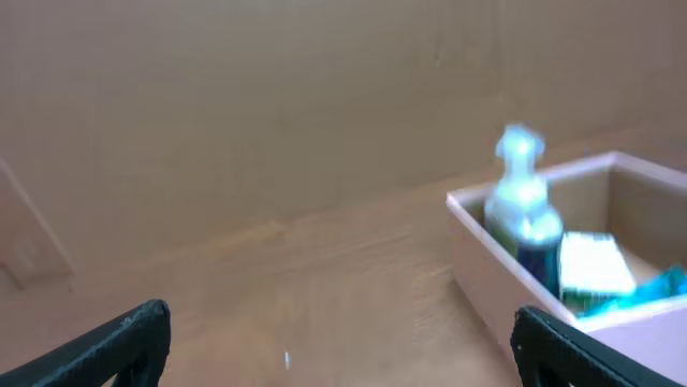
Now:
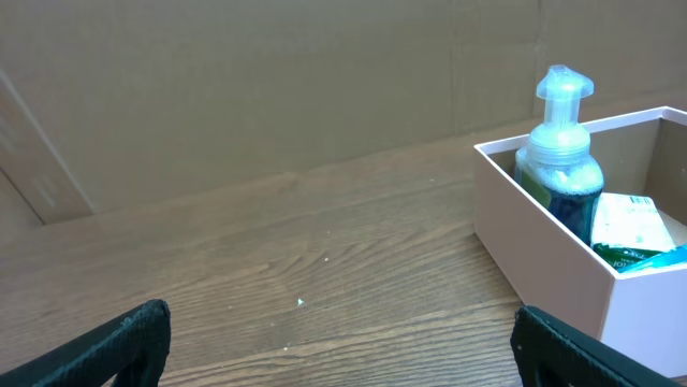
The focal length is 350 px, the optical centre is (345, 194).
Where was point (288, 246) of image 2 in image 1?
[274, 301]
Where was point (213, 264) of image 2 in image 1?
[198, 323]
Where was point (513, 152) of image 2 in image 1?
[482, 205]
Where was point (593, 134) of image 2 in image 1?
[550, 185]
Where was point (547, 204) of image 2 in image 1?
[516, 254]
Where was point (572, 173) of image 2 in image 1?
[535, 223]
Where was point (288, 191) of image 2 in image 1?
[273, 243]
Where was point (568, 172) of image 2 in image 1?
[531, 222]
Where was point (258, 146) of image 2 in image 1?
[242, 200]
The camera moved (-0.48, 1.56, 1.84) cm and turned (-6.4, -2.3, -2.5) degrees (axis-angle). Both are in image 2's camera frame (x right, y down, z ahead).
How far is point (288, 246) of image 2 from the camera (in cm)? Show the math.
In image 1: (274, 301)
Lens distortion: small
Corrected for the turn = (274, 301) rotated by (6.4, 2.3, 2.5) degrees = (287, 256)
Parallax in y = 256 - 246 = 10 px
Pixels from centre = 256 - 194 = 62 px
Depth = (focal length × move down - pixels from centre × move ahead) / parallax = (350 × 1.56 - 62 × 1.84) / 10 = (546 - 114.08) / 10 = 431.92 / 10 = 43.2 cm
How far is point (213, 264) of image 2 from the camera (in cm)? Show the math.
In image 1: (198, 323)
Lens distortion: small
Corrected for the turn = (198, 323) rotated by (6.4, 2.3, 2.5) degrees = (214, 273)
Parallax in y = 273 - 264 = 9 px, too small to triangulate
Depth by eye ≈ 42.3 cm
